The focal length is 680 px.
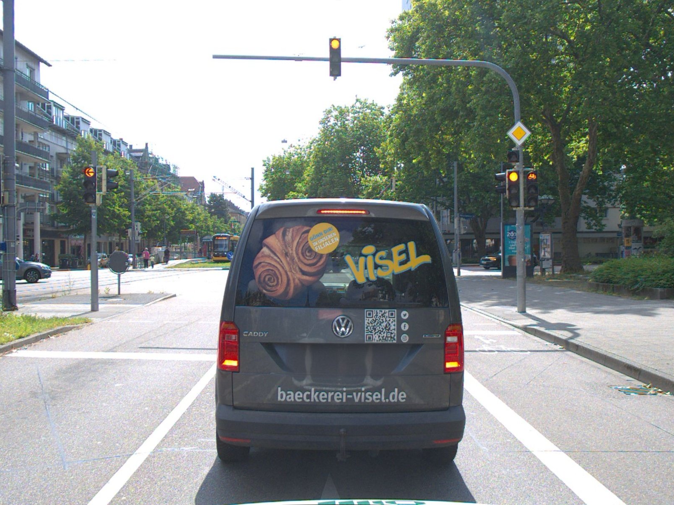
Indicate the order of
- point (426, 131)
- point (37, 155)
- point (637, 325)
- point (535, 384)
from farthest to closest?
point (37, 155)
point (426, 131)
point (637, 325)
point (535, 384)

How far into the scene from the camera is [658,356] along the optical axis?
8.96 metres

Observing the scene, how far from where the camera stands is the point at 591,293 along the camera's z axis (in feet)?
65.4

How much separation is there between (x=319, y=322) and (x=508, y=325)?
1013 centimetres

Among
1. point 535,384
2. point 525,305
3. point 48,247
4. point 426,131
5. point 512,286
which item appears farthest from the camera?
point 48,247

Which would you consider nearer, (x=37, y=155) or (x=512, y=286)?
(x=512, y=286)

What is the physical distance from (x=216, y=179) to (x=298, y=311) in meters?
53.0

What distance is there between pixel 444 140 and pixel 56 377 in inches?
1335

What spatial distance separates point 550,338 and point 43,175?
71.5m

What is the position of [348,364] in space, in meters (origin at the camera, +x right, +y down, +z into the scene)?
(0.07, 0.67, 4.29)

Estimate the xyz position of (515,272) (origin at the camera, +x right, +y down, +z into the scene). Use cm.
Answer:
(788, 86, 3010)

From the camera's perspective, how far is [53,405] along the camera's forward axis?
6.53m

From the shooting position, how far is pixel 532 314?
15161 millimetres

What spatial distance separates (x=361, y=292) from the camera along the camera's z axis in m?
6.45

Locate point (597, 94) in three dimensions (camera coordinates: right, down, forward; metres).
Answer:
(10.14, -5.87, 26.40)

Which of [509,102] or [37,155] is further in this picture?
[37,155]

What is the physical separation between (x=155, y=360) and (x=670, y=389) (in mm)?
6337

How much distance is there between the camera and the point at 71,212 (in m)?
75.2

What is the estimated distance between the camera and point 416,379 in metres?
4.17

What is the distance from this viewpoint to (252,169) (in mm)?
56345

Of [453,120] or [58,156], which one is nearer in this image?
[453,120]

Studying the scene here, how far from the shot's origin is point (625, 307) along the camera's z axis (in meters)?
15.7

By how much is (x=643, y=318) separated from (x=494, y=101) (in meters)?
15.3
